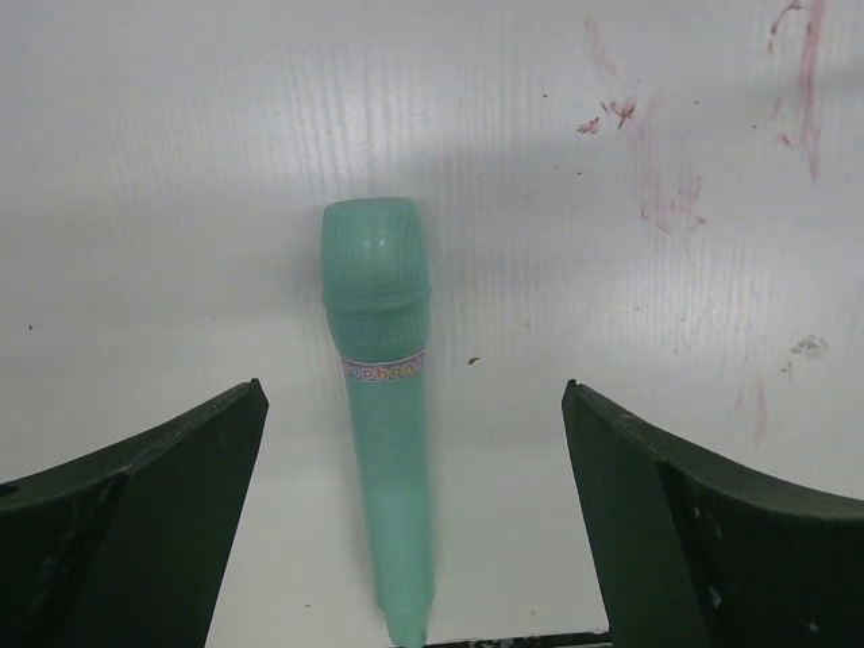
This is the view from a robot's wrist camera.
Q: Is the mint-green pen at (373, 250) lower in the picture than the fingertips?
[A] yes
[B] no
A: B
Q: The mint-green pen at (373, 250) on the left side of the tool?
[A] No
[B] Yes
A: B
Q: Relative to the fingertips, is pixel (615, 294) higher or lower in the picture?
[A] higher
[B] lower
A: A
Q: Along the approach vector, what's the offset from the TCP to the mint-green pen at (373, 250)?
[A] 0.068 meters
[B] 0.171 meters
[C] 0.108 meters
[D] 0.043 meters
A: A
